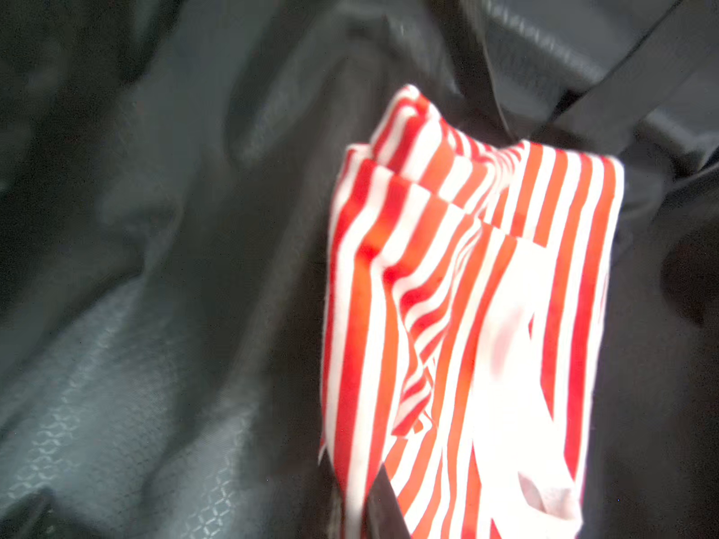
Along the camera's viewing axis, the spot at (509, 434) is 13.6 cm out.
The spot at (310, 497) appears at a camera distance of 6.7 cm.
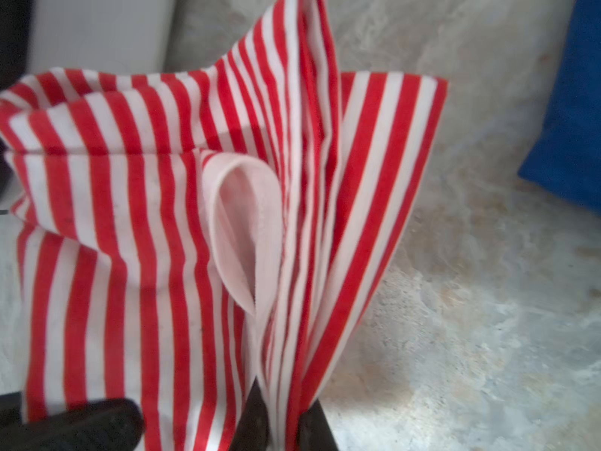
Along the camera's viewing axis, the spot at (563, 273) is 13.0 cm out.
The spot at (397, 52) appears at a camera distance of 15.6 cm.
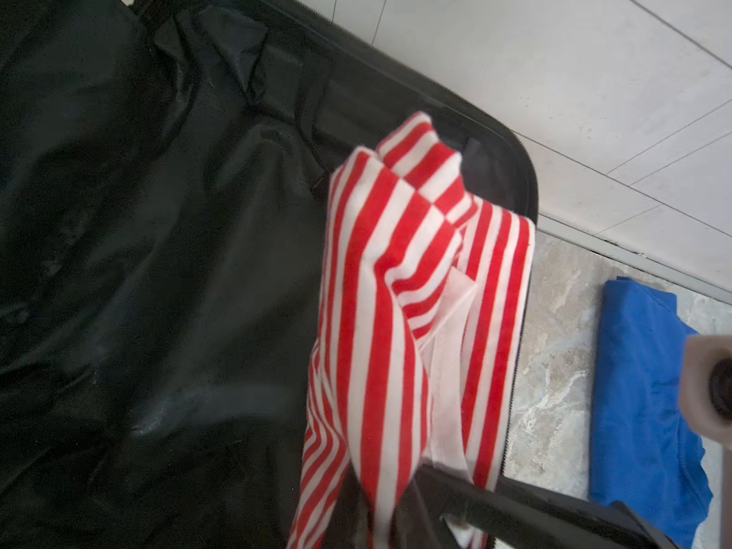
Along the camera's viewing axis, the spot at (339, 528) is 6.1 cm out.
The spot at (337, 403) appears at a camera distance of 8.0 cm.
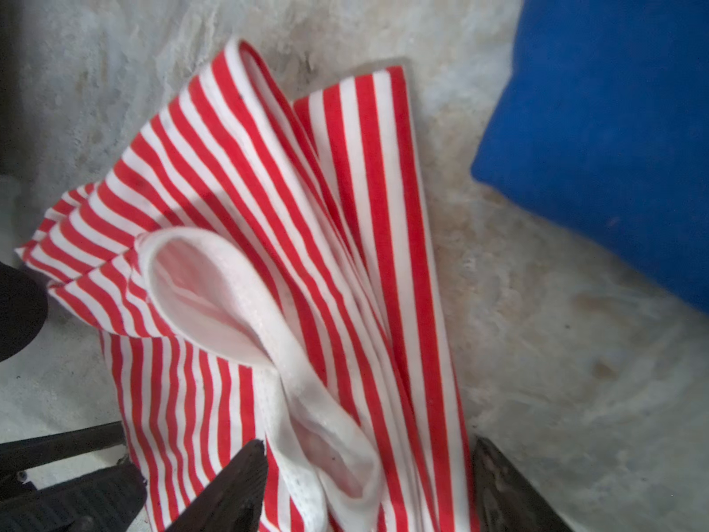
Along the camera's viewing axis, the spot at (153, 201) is 10.5 cm out.
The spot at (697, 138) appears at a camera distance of 5.4 cm.
